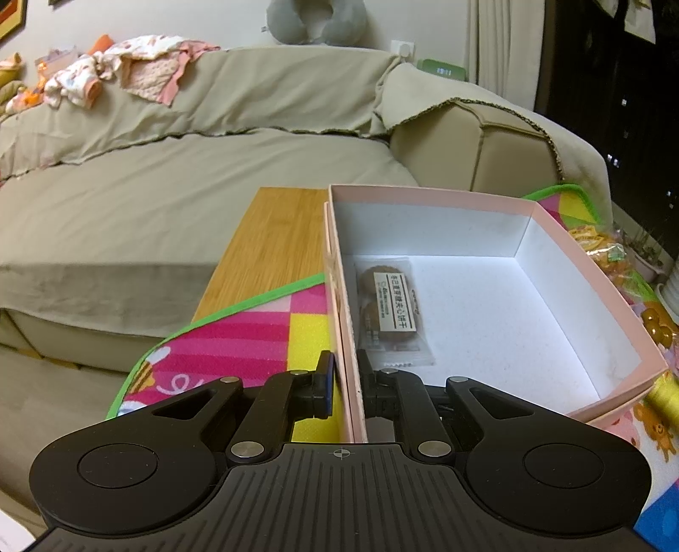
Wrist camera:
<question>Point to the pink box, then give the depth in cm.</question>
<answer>(x=594, y=271), 17.1 cm</answer>
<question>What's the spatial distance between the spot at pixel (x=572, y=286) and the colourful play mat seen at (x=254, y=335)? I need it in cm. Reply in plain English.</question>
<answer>~23.7 cm</answer>
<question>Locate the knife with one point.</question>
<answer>I can't see the knife here.</answer>
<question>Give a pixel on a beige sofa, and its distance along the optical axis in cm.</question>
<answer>(x=169, y=191), 52.3 cm</answer>
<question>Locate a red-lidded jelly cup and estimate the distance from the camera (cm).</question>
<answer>I can't answer that: there isn't a red-lidded jelly cup in the photo.</answer>
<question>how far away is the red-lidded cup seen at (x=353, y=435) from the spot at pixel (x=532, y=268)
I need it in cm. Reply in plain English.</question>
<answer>I can't spot any red-lidded cup.</answer>
